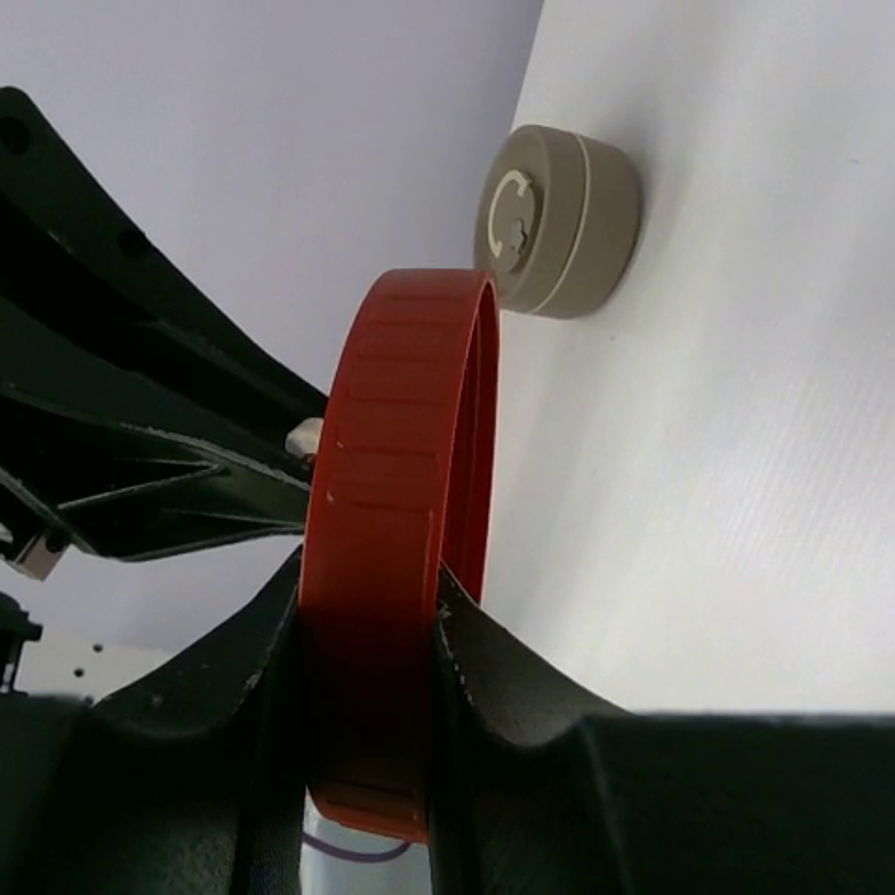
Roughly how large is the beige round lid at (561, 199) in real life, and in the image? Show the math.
Physical span ≈ 10.7 cm
Edges: (539, 314), (575, 134)
Span in pixels = √((575 − 539)² + (314 − 134)²) = 184 px
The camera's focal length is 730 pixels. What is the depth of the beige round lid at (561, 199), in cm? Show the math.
Distance from the camera = focal length × physical span ÷ span in pixels = 730 × 10.7 ÷ 184 = 42.5 cm
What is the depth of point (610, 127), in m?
0.48
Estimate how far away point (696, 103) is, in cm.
40.0
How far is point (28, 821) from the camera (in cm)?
3.1
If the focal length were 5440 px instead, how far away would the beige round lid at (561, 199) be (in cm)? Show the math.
Distance from the camera = focal length × physical span ÷ span in pixels = 5440 × 10.7 ÷ 184 = 316.3 cm
